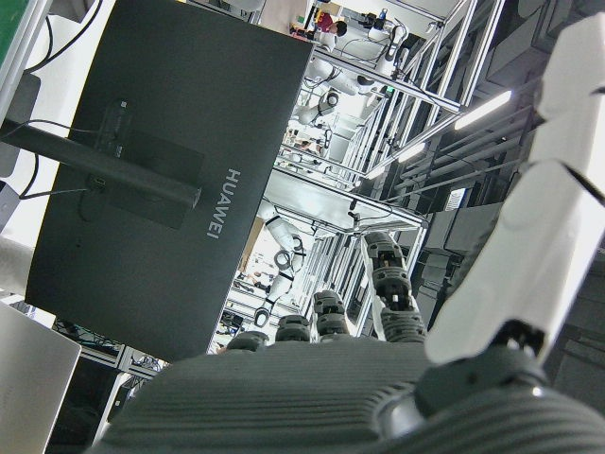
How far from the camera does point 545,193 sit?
0.07 metres

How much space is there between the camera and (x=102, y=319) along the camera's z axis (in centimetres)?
68.9

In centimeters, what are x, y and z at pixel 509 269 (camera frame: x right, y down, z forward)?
(3.5, 0.7, 7.4)

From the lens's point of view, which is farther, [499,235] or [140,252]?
[140,252]

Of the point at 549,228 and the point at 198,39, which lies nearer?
the point at 549,228

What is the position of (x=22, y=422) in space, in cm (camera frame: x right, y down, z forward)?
(-48.0, 32.8, 74.2)

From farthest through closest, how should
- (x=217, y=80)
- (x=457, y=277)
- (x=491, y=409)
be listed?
(x=217, y=80), (x=457, y=277), (x=491, y=409)

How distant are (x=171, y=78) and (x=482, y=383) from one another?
677mm

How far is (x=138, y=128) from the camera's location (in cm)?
66.1

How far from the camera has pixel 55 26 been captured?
659 mm

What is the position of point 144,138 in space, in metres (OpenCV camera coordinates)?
(-0.240, -0.138, 0.660)

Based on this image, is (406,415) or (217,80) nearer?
(406,415)

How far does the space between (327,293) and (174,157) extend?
1.549 feet

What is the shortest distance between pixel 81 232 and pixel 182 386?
0.67m

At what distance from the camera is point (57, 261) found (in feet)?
2.26

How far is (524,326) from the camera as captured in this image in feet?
0.23

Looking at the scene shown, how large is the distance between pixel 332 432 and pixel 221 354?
0.04 m

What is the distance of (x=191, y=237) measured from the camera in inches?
25.92

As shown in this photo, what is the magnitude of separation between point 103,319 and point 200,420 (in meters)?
0.69

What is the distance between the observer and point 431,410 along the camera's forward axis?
7.5cm

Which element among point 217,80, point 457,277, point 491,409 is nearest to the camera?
point 491,409

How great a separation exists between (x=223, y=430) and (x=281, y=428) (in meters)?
0.01

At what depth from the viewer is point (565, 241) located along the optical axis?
0.232 ft
